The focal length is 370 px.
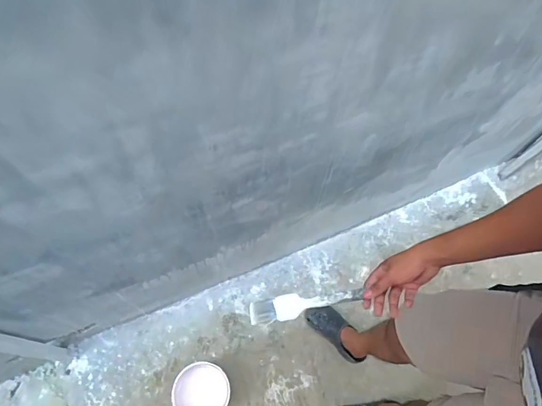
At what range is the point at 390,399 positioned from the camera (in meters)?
1.254

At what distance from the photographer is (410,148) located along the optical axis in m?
1.110

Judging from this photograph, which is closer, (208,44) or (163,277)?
(208,44)

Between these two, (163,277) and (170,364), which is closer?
(163,277)

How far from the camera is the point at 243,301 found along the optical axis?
1.350 meters

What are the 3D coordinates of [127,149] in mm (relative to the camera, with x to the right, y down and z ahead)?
(-222, -83, 578)

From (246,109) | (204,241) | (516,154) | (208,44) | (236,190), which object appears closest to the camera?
(208,44)

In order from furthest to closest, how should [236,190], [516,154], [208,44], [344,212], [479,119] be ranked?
[516,154] > [344,212] > [479,119] > [236,190] > [208,44]

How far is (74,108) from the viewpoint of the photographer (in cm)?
48.1

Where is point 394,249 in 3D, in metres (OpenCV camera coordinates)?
(0.494, 0.185, 1.493)

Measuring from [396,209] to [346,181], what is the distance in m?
0.563

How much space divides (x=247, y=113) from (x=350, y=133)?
29.9 centimetres

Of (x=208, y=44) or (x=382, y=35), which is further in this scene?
(x=382, y=35)

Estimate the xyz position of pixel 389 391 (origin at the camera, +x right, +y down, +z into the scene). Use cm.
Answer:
(39.9, 63.7, 126.4)

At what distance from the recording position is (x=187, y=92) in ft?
1.734

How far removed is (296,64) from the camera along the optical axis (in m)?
0.600

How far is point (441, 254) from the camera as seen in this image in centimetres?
60.7

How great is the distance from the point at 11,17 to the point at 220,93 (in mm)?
273

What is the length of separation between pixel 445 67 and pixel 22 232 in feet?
2.940

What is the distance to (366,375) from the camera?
4.234 feet

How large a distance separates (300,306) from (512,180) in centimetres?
144.7

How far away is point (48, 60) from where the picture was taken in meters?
0.406

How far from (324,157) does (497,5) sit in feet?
1.474
